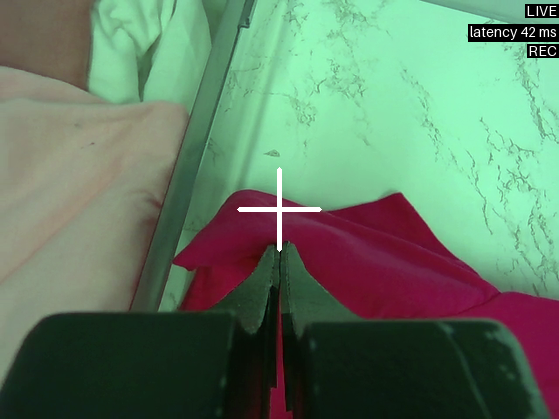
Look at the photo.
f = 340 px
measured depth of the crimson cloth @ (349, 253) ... 22.5 centimetres
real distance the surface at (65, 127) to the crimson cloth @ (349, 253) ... 17.9 centimetres
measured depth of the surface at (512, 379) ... 3.0 centimetres
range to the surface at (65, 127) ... 17.6 centimetres
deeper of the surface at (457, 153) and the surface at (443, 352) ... The surface at (457, 153)
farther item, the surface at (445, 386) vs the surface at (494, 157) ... The surface at (494, 157)
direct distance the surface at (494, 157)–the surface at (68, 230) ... 30.7 centimetres
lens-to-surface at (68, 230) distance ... 16.6 centimetres
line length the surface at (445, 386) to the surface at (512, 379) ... 0.6 centimetres
